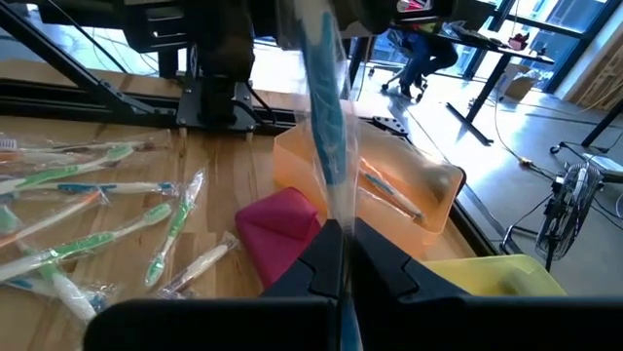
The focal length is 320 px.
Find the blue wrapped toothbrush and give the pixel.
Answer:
(324, 116)

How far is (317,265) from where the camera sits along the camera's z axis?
7.0 cm

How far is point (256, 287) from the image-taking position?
33.4cm

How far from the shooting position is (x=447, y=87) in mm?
3764

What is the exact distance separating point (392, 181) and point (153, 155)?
37.8cm

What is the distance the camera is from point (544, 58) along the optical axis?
98.72 inches

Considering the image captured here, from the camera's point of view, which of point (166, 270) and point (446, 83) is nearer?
point (166, 270)

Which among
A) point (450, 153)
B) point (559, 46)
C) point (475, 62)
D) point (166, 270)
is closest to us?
point (166, 270)

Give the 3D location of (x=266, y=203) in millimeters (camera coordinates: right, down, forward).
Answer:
(-67, 36, 405)

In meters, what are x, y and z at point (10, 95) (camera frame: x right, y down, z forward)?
(-0.463, -0.120, 0.469)

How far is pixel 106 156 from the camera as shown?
0.412 meters

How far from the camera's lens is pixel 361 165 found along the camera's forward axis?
0.544m

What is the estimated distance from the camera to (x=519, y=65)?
12.554 ft

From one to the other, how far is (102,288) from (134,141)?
23.3 cm

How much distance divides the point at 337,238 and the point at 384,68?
12.782ft

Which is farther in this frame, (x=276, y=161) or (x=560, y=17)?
(x=560, y=17)

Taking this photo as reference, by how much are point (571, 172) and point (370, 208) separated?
1.712 metres

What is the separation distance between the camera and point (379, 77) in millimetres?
3609
